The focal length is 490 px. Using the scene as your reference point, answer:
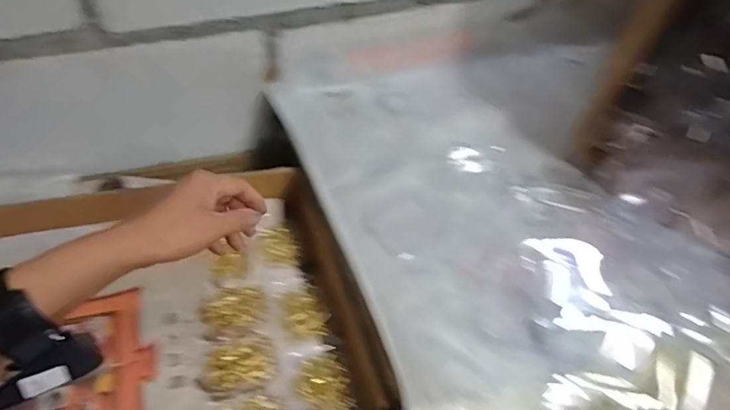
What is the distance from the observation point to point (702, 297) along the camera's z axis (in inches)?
20.17

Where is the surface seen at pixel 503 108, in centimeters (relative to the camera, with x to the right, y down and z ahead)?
(18.5, -12.9, 67.8)

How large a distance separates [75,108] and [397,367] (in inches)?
19.82

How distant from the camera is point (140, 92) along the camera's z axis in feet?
2.013

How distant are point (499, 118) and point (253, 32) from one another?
33.8 centimetres

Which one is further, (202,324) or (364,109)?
(364,109)

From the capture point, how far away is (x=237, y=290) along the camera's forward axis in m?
0.544

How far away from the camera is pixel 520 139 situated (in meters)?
0.642

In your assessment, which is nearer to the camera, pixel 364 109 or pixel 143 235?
pixel 143 235

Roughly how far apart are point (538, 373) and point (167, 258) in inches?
12.92

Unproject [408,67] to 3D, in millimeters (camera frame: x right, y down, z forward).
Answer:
(62, -197, 713)

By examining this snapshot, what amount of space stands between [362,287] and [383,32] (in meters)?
0.362

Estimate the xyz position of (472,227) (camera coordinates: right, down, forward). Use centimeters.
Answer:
(11.6, 2.4, 54.4)

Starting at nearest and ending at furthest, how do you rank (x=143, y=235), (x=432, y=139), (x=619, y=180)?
(x=143, y=235)
(x=619, y=180)
(x=432, y=139)

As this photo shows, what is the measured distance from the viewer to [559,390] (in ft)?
1.391

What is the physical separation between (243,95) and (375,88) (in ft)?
0.598

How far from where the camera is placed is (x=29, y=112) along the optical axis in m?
0.581

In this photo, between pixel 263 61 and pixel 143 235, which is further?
pixel 263 61

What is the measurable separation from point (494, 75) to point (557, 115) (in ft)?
0.365

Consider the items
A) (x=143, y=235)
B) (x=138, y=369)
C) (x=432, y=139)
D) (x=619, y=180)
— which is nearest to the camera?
(x=143, y=235)

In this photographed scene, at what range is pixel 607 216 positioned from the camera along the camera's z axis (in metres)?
0.547

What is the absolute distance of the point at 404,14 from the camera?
660mm

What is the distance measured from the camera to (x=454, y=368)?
0.442 m
